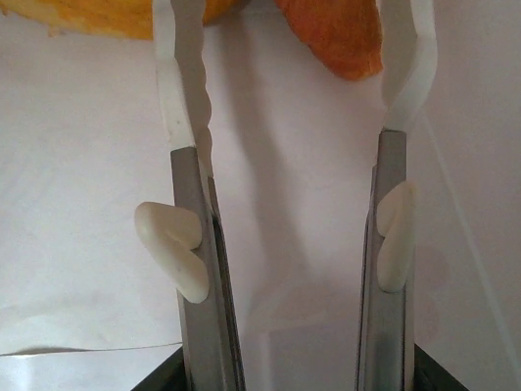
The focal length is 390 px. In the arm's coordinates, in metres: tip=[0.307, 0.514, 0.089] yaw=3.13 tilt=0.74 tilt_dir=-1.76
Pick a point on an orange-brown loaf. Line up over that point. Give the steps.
Orange-brown loaf: at (338, 26)
Going straight down, the gripper lands at: (271, 345)
Offset right in the image ≈ 0.028 m
Offset up in the image ≈ 0.143 m
Image right, in the arm's axes = (cos(yaw), sin(yaw)) = (cos(3.13), sin(3.13)) = (-1.000, 0.012)
Image up, in the arm's axes = (-sin(yaw), cos(yaw)) = (-0.012, -1.000)
Move = offset right * image right + offset up * image up = 0.028 * (-1.000, 0.012) + 0.143 * (-0.012, -1.000) = (-0.030, -0.143) m
Target = tip + move = (0.307, 0.514) + (-0.030, -0.143) = (0.277, 0.371) m
Distance to move = sqrt((-0.030)^2 + (-0.143)^2) = 0.146 m
Lined up before the move (within 0.02 m)? 0.146 >= 0.02, so no
